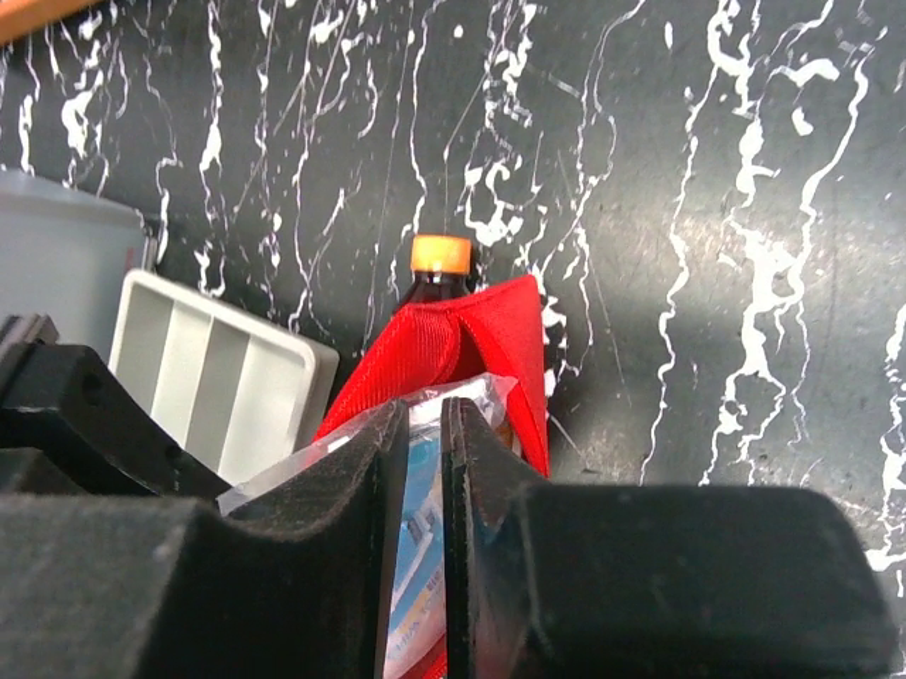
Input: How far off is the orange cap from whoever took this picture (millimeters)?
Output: The orange cap lies at roughly 259 millimeters from the camera.
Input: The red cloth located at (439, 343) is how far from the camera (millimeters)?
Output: The camera sees the red cloth located at (439, 343) at a depth of 165 millimeters.
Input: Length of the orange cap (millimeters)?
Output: The span of the orange cap along its longest direction is 27 millimeters.
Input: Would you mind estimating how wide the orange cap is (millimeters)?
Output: The real width of the orange cap is roughly 16 millimeters.
